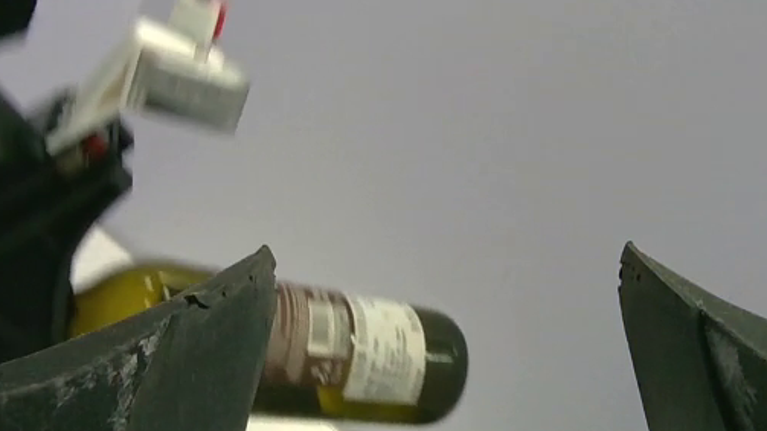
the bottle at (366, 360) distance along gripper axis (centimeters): 5.6
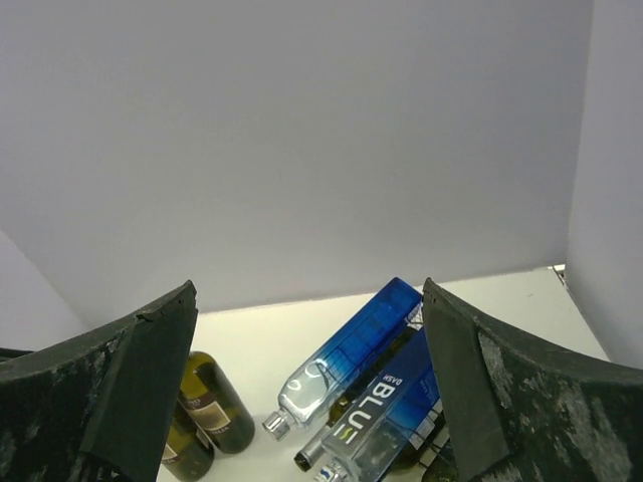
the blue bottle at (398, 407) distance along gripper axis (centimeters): 7.5
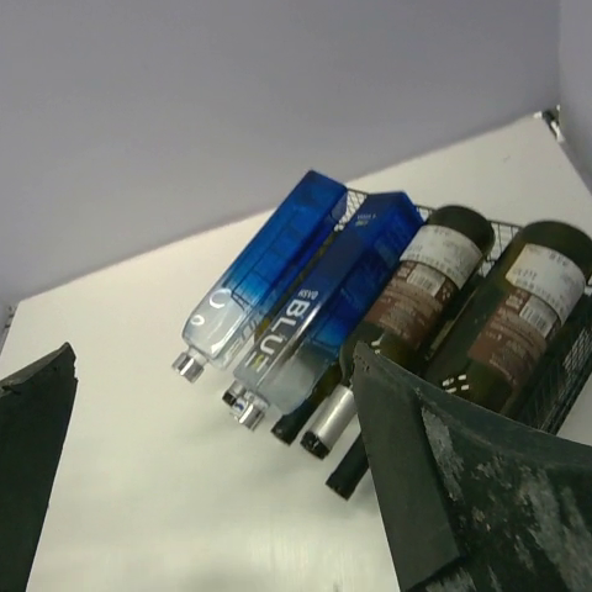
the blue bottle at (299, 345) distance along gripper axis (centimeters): 20.1
